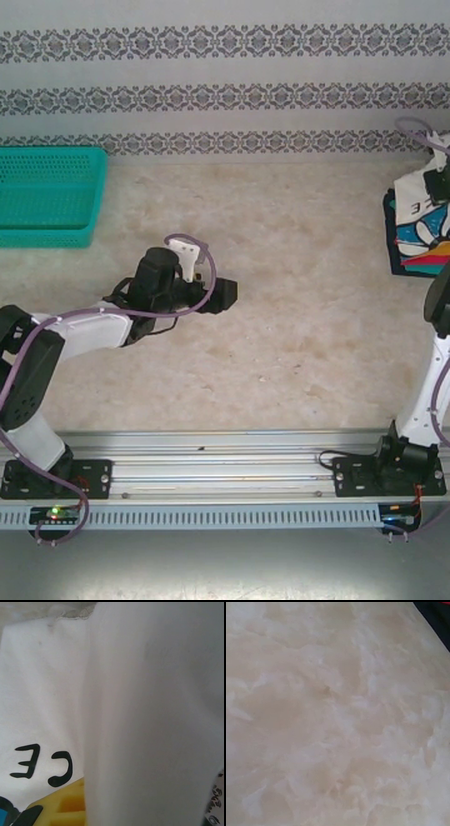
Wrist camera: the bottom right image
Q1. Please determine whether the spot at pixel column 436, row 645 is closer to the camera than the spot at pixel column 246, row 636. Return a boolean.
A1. false

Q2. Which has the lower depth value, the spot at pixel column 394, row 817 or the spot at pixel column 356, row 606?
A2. spot at pixel column 394, row 817

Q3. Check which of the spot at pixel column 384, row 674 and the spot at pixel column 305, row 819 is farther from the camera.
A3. spot at pixel column 384, row 674

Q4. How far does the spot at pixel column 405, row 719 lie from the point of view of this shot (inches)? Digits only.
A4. 13

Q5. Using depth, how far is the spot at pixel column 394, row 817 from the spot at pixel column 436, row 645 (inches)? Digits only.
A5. 10

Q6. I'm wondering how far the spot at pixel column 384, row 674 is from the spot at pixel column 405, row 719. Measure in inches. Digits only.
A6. 2

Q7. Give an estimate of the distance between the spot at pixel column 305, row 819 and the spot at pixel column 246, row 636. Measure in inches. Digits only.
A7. 6

